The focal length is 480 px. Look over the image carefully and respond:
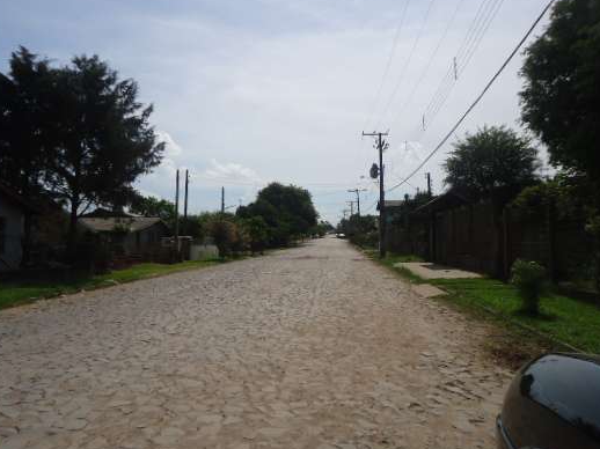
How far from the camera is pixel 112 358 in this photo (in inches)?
274

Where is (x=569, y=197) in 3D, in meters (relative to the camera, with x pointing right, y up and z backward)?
(6.86, 0.70, -12.27)

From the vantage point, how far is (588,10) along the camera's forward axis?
25.9 feet

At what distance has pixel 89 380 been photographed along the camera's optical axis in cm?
588

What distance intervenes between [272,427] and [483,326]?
6.34 meters

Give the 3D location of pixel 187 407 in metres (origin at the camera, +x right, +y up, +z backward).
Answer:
(-1.14, -1.85, -4.95)

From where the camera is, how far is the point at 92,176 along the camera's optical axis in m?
24.3

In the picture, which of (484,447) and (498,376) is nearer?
(484,447)

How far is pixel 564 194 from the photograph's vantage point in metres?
12.6

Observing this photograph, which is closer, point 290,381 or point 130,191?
point 290,381

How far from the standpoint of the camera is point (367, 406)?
5.05 metres

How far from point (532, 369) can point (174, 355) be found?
5414 mm

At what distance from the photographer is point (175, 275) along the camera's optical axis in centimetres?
2377

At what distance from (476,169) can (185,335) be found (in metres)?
38.2

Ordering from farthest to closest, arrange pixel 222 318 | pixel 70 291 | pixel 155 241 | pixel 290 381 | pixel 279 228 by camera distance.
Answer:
pixel 279 228
pixel 155 241
pixel 70 291
pixel 222 318
pixel 290 381

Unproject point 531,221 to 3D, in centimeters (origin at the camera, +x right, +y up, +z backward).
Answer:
(730, 10, -1525)

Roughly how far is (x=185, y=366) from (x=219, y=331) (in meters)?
2.41

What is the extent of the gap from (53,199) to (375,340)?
22.1 m

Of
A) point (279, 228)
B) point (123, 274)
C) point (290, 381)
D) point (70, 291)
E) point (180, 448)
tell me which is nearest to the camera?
point (180, 448)

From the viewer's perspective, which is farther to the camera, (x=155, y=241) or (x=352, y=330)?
(x=155, y=241)

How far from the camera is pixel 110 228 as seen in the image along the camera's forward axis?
149 feet

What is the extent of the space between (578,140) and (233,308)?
321 inches

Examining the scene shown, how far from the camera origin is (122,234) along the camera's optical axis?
3903cm
